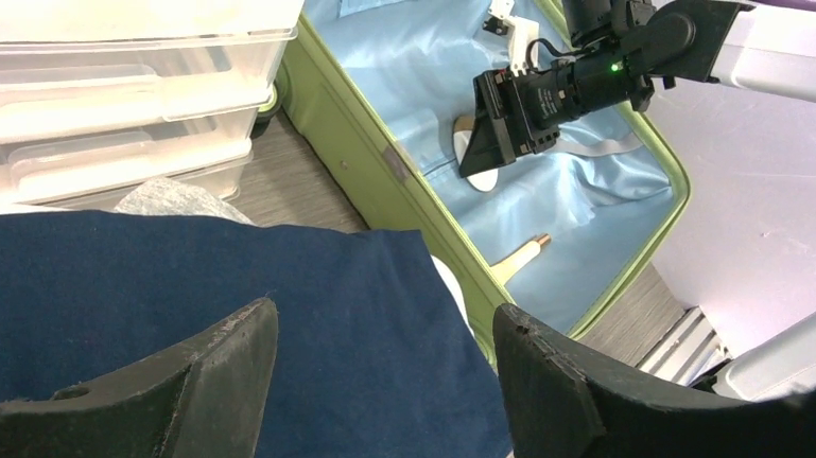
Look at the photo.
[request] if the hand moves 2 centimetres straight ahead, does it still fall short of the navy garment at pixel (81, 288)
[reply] Yes
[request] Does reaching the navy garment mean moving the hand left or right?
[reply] Left
